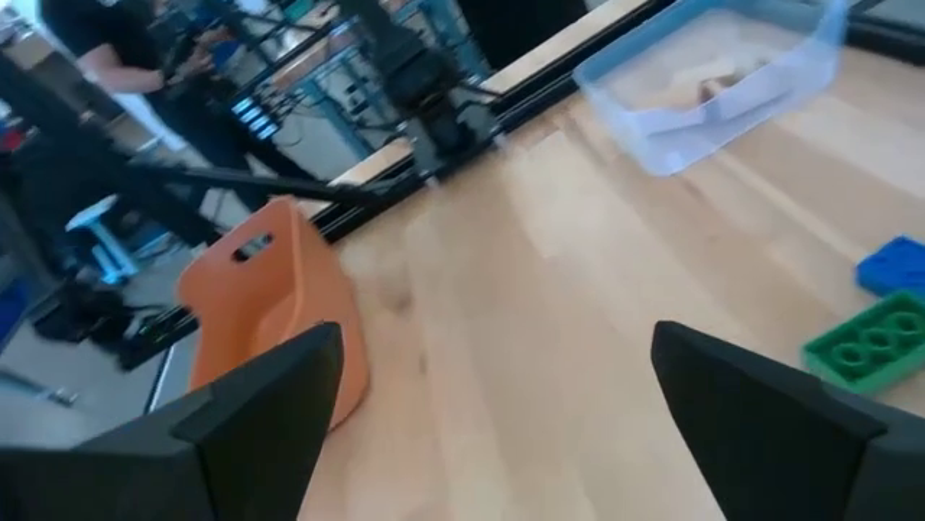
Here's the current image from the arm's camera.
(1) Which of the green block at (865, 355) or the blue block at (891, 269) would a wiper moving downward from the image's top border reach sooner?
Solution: the blue block
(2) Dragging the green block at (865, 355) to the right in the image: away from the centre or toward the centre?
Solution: away from the centre
